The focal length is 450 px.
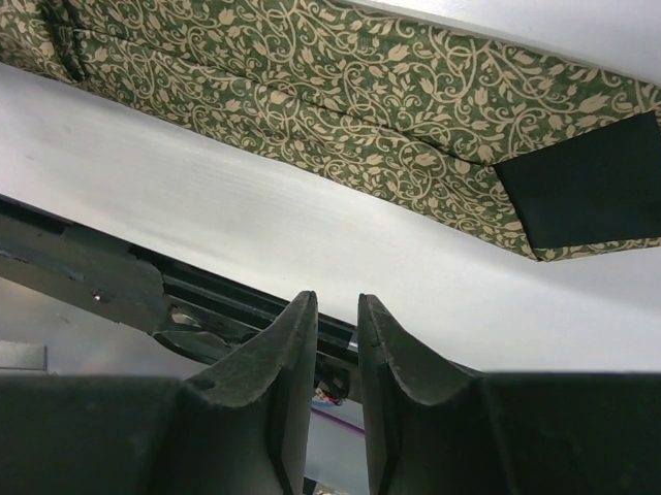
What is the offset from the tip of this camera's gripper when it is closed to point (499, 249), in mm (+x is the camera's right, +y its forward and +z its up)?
(70, 38, 17)

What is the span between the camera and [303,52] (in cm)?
15.1

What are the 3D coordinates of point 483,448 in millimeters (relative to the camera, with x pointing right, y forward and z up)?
(12, 36, -16)

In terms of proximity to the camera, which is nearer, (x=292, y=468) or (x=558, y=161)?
(x=292, y=468)

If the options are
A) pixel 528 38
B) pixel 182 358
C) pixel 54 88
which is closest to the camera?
pixel 528 38

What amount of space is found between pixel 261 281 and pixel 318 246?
0.066 meters

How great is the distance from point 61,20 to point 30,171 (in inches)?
5.78

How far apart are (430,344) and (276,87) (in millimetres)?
176

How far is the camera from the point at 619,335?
0.201 meters

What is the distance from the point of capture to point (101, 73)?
0.628 feet

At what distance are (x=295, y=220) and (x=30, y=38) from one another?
13.0 cm

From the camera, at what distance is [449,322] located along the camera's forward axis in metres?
0.243

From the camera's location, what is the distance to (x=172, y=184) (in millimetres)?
241

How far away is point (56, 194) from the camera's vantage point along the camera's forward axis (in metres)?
0.298

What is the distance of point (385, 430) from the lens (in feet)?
0.244

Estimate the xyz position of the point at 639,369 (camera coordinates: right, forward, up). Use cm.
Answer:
(15.2, 21.3, -6.0)

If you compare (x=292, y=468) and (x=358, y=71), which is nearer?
(x=292, y=468)

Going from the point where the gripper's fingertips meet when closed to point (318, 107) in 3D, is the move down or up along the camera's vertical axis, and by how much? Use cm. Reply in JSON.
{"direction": "up", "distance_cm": 7.0}

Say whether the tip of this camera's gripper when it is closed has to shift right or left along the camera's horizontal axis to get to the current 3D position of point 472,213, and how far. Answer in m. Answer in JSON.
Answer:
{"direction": "right", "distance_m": 0.054}

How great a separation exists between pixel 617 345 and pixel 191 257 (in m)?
0.246

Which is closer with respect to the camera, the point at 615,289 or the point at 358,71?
the point at 358,71

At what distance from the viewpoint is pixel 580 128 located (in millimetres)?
132

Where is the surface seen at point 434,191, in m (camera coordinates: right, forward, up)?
(0.041, 0.174, 0.022)

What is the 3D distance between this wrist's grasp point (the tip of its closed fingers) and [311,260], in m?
0.099

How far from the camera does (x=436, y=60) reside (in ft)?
0.440

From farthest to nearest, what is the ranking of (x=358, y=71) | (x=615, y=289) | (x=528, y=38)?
(x=615, y=289)
(x=358, y=71)
(x=528, y=38)

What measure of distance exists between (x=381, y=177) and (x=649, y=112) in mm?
91
